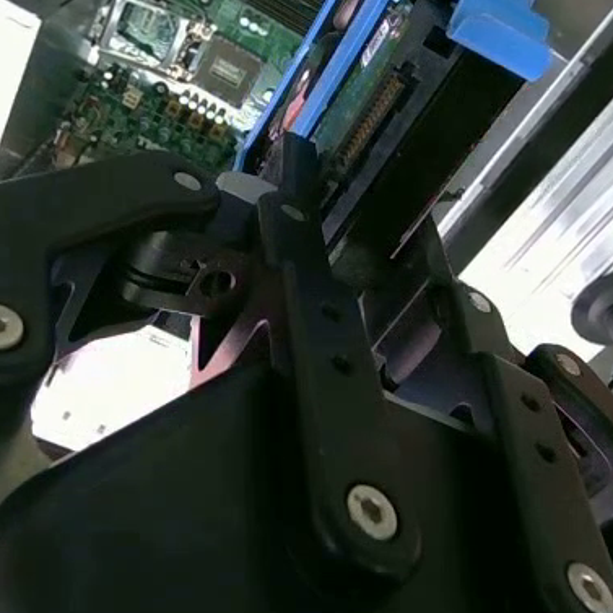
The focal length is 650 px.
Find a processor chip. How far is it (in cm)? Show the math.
Pixel: (228, 69)
Endpoints: (200, 57), (252, 85)
Apparent size = √((252 − 200)² + (85 − 57)²) = 59 px
Real size ≈ 4.2 cm
Distance = focal length × real size ÷ apparent size = 650 × 4.2 ÷ 59 = 46.3 cm
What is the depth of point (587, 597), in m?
0.068
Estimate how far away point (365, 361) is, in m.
0.086
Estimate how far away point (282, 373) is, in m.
0.082
